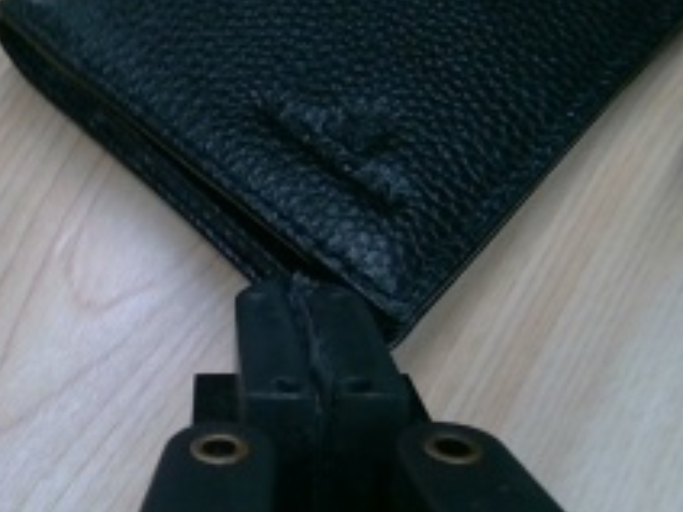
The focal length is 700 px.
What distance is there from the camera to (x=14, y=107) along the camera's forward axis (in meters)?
0.13

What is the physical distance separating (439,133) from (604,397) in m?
0.06

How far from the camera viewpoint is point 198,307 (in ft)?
0.40

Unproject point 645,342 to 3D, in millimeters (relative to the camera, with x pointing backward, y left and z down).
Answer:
(-139, -55, 16)

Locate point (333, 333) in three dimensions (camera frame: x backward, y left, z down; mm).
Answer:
(-84, 1, 9)

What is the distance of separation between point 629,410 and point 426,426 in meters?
0.07

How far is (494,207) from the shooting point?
126mm

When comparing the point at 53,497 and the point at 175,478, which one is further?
the point at 53,497

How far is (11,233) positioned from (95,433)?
40 millimetres

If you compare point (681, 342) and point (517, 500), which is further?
point (681, 342)

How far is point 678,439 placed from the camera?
0.13 m

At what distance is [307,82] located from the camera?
0.13 meters

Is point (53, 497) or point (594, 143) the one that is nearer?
point (53, 497)

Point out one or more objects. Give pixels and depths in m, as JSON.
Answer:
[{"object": "wallet", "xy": [378, 56], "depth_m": 0.131}]

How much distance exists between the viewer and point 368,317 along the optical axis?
0.289ft

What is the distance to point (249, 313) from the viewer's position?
8.8 cm

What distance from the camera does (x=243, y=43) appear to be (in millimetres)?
126
